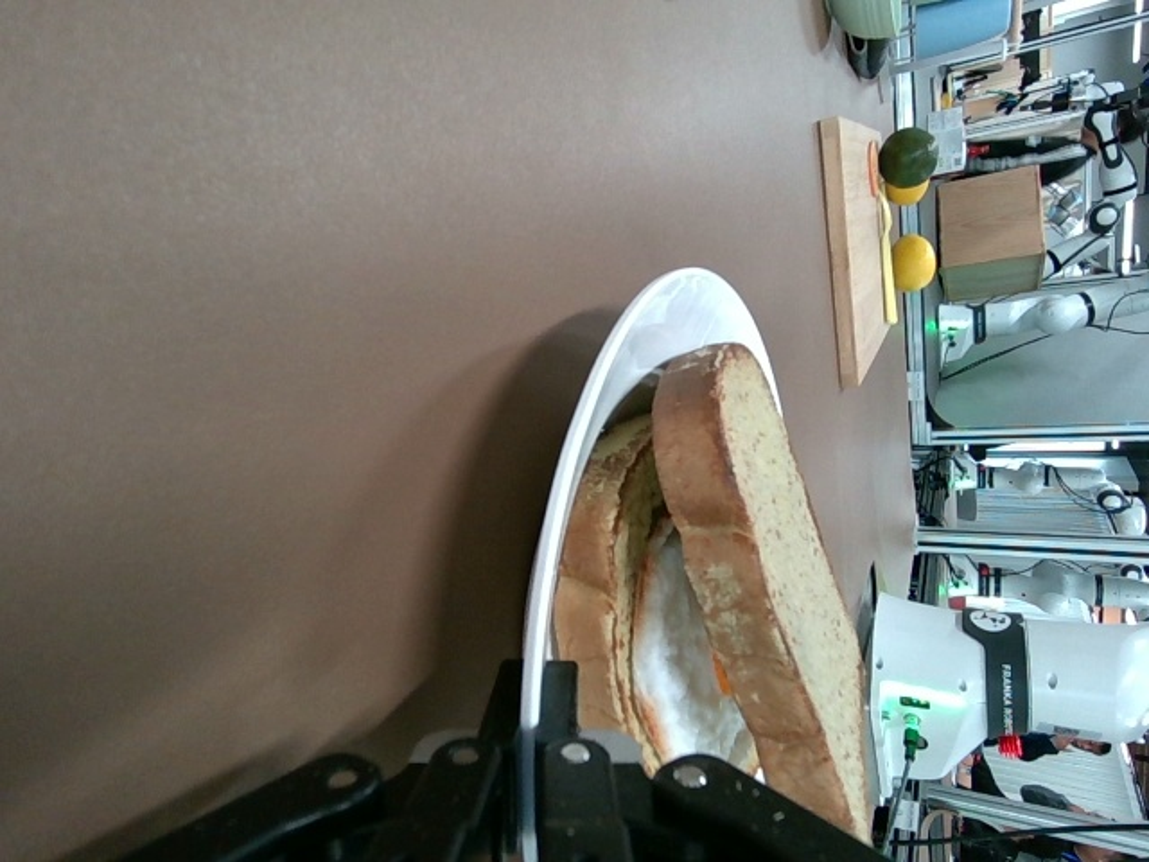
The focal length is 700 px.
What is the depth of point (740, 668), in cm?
17.3
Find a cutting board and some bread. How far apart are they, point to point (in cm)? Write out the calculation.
Cutting board: at (851, 202), depth ≈ 63.5 cm
Bread: at (780, 627), depth ≈ 16.9 cm
Difference in the image plane ≈ 33.1 cm
Depth difference = 63.5 - 16.9 = 46.6 cm
Straight-line distance = √(difference in the image plane² + depth difference²) = √(33.1² + 46.6²) = 57.2 cm
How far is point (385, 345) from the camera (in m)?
0.15
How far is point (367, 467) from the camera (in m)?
0.14
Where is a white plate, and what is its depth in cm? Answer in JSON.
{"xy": [688, 313], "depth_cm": 21.3}
